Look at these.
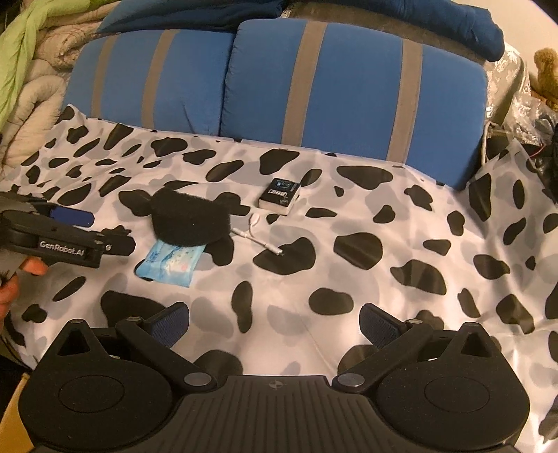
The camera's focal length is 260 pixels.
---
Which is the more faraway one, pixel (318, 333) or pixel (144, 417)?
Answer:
Pixel (318, 333)
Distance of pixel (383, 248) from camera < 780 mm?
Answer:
Yes
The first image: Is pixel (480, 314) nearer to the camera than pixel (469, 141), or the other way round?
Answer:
Pixel (480, 314)
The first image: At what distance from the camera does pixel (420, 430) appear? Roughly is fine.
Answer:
37 mm
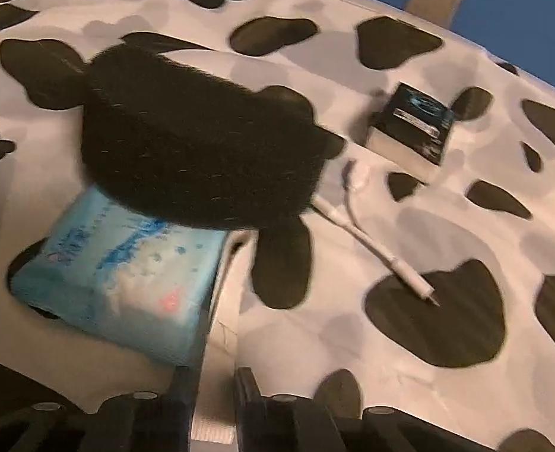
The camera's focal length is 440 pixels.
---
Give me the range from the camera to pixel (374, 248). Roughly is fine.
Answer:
224 mm
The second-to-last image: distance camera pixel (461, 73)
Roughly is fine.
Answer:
348 mm
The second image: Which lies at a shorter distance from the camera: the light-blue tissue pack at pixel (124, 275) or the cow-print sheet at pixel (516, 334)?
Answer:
The light-blue tissue pack
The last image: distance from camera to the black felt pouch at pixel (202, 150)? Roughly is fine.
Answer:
171 mm
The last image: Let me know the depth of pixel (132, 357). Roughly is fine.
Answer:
158 mm
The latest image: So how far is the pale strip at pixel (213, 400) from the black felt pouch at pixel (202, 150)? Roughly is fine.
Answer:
93 mm
